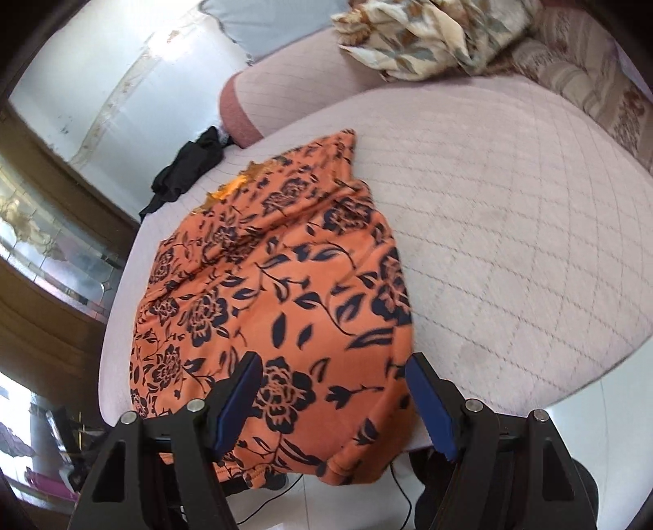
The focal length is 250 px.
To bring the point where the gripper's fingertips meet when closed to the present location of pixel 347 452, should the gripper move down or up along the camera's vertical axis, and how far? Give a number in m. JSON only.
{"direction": "down", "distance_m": 0.076}

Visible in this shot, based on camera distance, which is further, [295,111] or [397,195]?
[295,111]

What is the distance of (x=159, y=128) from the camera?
2.498ft

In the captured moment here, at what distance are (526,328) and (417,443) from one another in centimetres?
12.5

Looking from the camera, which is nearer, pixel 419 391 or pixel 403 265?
pixel 419 391

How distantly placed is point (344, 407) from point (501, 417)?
14.3cm

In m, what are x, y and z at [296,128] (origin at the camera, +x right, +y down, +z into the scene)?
(-0.084, -0.398, 0.535)

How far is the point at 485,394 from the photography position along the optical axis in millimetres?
151

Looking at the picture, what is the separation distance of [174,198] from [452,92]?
0.823m

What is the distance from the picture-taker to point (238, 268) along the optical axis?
1.050 ft

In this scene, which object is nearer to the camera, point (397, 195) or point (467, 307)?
point (467, 307)

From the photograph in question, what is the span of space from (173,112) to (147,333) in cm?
97.6

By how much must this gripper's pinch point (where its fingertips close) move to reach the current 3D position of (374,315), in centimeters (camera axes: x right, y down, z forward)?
(3.5, -1.4, 7.6)

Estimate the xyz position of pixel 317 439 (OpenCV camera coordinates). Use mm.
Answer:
(-11, 131, 189)

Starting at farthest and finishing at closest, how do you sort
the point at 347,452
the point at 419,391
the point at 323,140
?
the point at 323,140 > the point at 347,452 > the point at 419,391

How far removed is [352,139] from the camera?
36.1 cm

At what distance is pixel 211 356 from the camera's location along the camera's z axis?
10.22 inches

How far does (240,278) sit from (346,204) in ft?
0.481

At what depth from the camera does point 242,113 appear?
0.576m

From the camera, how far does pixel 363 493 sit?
1.610 feet

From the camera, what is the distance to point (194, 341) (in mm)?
265

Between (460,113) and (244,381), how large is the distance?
47.3cm

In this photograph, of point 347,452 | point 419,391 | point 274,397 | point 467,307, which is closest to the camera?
point 419,391

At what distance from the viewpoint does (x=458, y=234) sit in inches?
8.45

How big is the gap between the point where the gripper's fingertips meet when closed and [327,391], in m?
0.085

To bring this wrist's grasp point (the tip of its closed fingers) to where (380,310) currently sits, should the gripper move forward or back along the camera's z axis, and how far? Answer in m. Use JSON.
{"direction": "forward", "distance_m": 0.076}

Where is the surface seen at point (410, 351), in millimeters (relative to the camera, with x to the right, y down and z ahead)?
(56, 44, 166)
